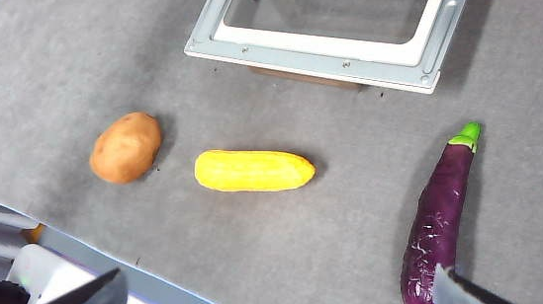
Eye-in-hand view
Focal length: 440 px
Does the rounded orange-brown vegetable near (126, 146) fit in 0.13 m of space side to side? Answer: yes
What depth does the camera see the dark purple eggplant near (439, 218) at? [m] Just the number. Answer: 0.356
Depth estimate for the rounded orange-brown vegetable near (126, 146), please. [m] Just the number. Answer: 0.509
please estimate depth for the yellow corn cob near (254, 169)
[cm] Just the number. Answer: 44.1
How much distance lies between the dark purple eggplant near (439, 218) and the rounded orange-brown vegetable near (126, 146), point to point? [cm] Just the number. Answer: 34.9
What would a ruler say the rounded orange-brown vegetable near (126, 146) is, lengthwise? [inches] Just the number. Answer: 3.7
